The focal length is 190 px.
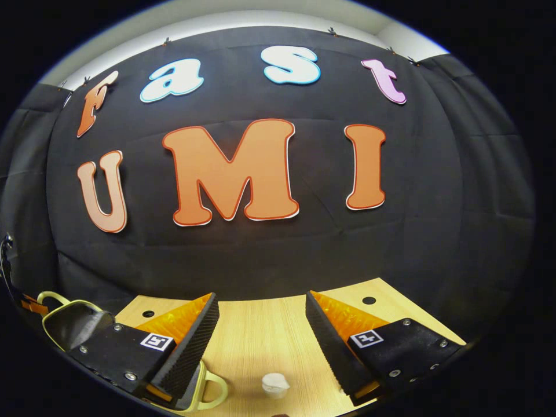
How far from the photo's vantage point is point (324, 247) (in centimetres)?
55.5

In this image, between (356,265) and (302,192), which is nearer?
(302,192)

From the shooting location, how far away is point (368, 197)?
1.753 feet

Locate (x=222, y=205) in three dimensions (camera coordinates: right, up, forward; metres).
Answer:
(-0.142, 0.010, 0.466)

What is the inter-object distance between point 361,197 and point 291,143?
27.4 centimetres

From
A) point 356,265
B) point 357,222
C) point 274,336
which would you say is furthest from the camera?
point 356,265

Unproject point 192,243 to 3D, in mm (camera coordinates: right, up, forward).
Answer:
(-244, -115, 488)

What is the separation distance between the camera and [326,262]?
57.6cm

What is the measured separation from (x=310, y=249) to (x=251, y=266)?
0.621 ft

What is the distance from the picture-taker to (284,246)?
1.747 ft

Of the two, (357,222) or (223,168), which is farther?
(357,222)

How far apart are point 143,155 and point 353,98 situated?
0.655 m

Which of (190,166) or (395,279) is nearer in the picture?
(190,166)

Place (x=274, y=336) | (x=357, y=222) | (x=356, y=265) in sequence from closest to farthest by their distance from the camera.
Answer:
1. (x=274, y=336)
2. (x=357, y=222)
3. (x=356, y=265)

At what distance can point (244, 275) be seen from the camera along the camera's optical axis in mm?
548

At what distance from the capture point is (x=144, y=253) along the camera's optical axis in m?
0.472

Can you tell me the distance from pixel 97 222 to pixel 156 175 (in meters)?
0.324

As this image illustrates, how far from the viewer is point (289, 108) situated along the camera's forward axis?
439 millimetres

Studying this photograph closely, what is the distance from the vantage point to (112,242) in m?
0.432

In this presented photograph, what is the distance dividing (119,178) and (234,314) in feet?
2.037

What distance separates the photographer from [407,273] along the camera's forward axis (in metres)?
0.634

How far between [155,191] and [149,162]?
0.097m

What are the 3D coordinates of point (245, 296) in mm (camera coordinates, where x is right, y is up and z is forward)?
(-105, -349, 581)
